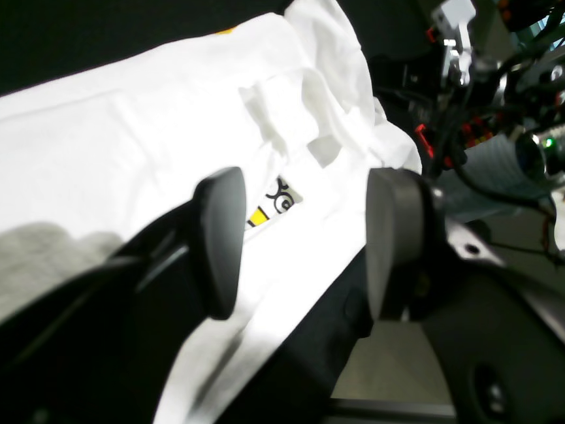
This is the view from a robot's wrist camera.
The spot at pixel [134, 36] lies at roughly 240 millimeters from the camera.
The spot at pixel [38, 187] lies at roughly 178 millimeters from the camera.
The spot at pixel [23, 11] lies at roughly 203 millimeters from the camera.
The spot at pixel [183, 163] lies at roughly 227 millimeters from the camera.
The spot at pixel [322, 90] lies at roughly 296 millimeters from the camera.
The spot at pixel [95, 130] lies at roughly 202 millimeters from the camera.
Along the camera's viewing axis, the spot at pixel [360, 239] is 304 millimeters out.
